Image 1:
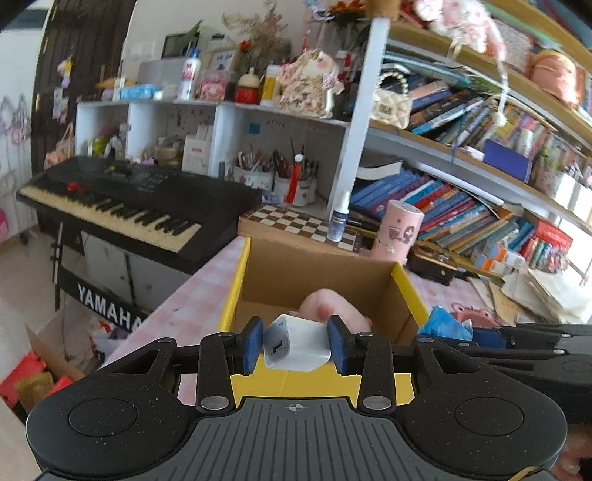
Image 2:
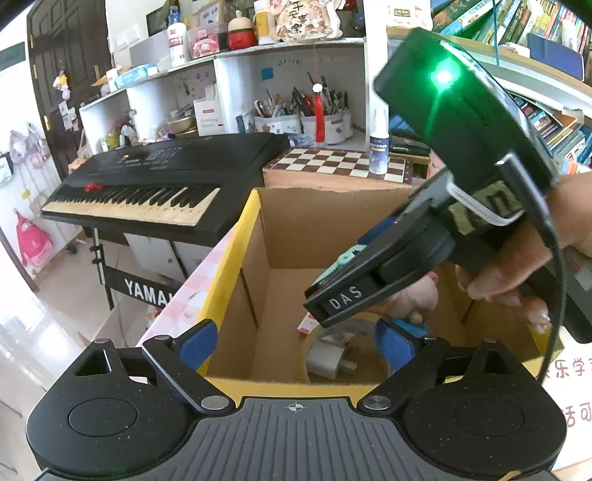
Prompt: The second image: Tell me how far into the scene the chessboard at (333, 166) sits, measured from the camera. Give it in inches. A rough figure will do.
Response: 19

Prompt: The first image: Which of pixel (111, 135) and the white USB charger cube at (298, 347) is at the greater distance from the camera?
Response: pixel (111, 135)

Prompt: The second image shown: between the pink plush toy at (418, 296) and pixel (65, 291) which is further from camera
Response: pixel (65, 291)

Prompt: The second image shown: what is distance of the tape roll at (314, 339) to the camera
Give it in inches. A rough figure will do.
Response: 9

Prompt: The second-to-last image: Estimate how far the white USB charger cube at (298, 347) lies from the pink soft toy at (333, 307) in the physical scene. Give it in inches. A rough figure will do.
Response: 9

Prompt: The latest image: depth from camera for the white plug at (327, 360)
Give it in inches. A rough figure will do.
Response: 9

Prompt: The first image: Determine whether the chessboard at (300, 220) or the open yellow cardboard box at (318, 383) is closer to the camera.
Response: open yellow cardboard box

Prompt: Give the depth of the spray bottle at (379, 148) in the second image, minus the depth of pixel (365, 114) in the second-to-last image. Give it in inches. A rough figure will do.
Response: -6

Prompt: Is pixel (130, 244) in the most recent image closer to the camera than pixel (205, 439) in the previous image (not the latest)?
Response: no

